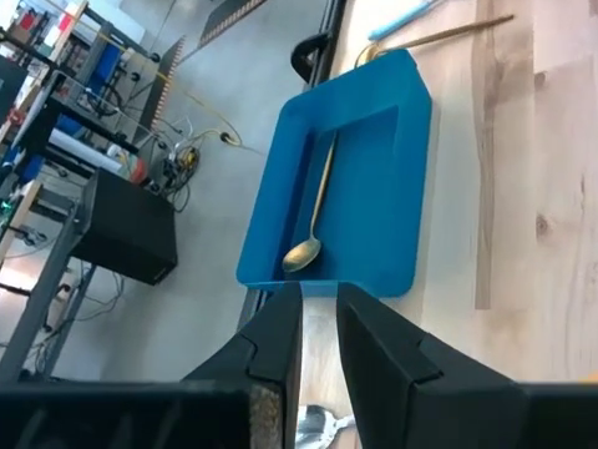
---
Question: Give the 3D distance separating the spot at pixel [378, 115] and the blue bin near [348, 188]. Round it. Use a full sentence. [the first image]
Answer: The real-world distance between the spot at pixel [378, 115] and the blue bin near [348, 188] is approximately 0.10 metres.

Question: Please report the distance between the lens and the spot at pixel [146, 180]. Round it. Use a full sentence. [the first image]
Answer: The distance from the camera to the spot at pixel [146, 180] is 3.14 metres.

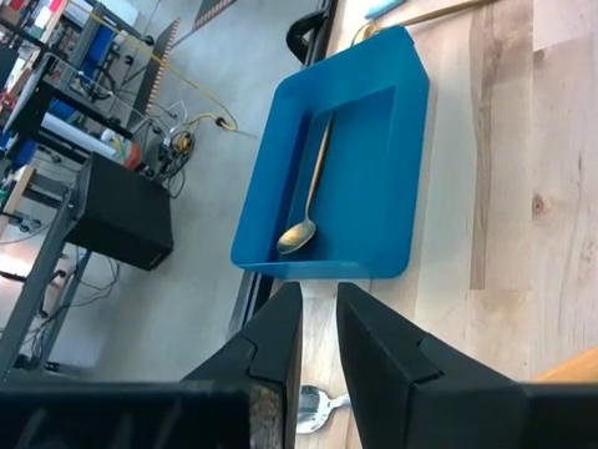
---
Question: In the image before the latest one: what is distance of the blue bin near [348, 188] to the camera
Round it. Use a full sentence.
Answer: The blue bin near [348, 188] appears at a camera distance of 0.48 metres.

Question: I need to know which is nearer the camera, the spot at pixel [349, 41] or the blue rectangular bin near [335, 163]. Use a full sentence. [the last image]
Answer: Of the spot at pixel [349, 41] and the blue rectangular bin near [335, 163], the one in front from the camera's view is the blue rectangular bin near [335, 163].

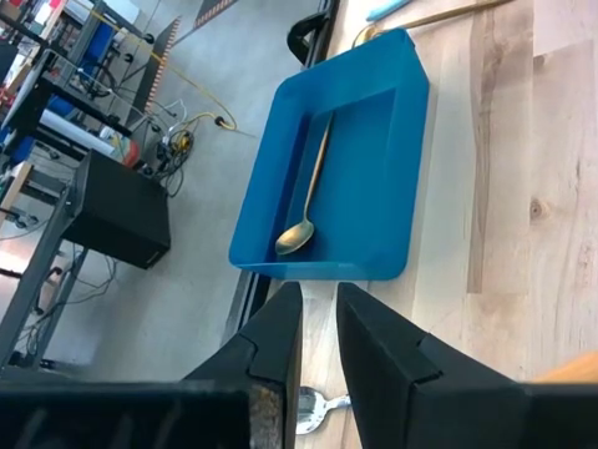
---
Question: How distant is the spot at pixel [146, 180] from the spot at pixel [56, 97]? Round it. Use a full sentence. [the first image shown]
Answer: The estimated distance from the spot at pixel [146, 180] to the spot at pixel [56, 97] is 0.88 metres.

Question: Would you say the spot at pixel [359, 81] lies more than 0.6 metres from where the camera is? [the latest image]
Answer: Nope.

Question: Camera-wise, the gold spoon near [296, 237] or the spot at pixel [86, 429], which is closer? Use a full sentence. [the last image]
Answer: When the gold spoon near [296, 237] and the spot at pixel [86, 429] are compared by distance to the camera, the closer is the spot at pixel [86, 429].

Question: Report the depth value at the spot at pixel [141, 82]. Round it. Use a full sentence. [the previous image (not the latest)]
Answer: Seen from the camera, the spot at pixel [141, 82] lies at a depth of 4.07 metres.

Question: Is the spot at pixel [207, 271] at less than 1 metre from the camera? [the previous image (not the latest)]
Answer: Nope.

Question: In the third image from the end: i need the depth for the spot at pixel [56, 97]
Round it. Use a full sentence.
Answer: The distance between the lens and the spot at pixel [56, 97] is 2.95 metres.

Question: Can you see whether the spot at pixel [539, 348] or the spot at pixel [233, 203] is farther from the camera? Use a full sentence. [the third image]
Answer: Of the spot at pixel [539, 348] and the spot at pixel [233, 203], the one farther from the camera is the spot at pixel [233, 203].

